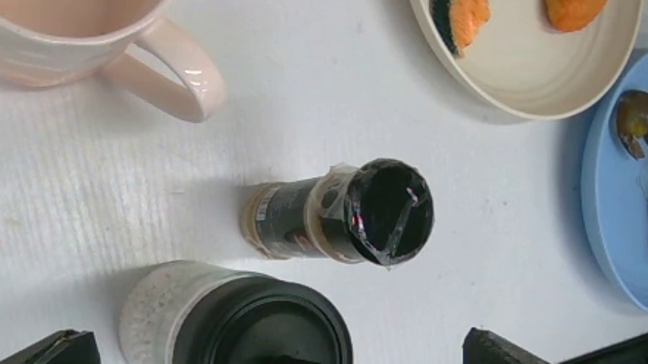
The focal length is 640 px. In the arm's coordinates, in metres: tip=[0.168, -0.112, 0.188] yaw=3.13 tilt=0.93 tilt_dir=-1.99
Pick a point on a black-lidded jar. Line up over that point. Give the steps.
Black-lidded jar: pixel (241, 357)
Spot straight below the gripper: (111, 288)
Error right in the picture ~ 0.018 m
Error up in the picture ~ -0.015 m
Picture right, in the arm's axes = (cos(yaw), sin(yaw)) = (cos(3.13), sin(3.13)) = (-1.000, 0.012)
Picture up, in the arm's axes = (-sin(yaw), cos(yaw)) = (-0.012, -1.000)
Move = error right * picture right + error up * picture up = 0.018 * (-1.000, 0.012) + (-0.015) * (-0.012, -1.000) = (-0.018, 0.015) m
Target = tip + move = (0.168, -0.112) + (-0.018, 0.015) = (0.150, -0.097) m
Length of the move = sqrt((-0.018)**2 + 0.015**2) = 0.023 m
Lined up to begin with (within 0.02 m)? 0.023 >= 0.02, so no
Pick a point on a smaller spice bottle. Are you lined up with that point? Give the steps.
Smaller spice bottle: pixel (340, 214)
Spot straight below the gripper: (111, 288)
Error right in the picture ~ 0.064 m
Error up in the picture ~ 0.034 m
Picture right, in the arm's axes = (cos(yaw), sin(yaw)) = (cos(3.13), sin(3.13)) = (-1.000, 0.012)
Picture up, in the arm's axes = (-sin(yaw), cos(yaw)) = (-0.012, -1.000)
Move = error right * picture right + error up * picture up = 0.064 * (-1.000, 0.012) + 0.034 * (-0.012, -1.000) = (-0.064, -0.033) m
Target = tip + move = (0.168, -0.112) + (-0.064, -0.033) = (0.104, -0.145) m
Length of the move = sqrt((-0.064)**2 + (-0.033)**2) = 0.072 m
Lined up (within 0.02 m)? 0.072 >= 0.02, so no
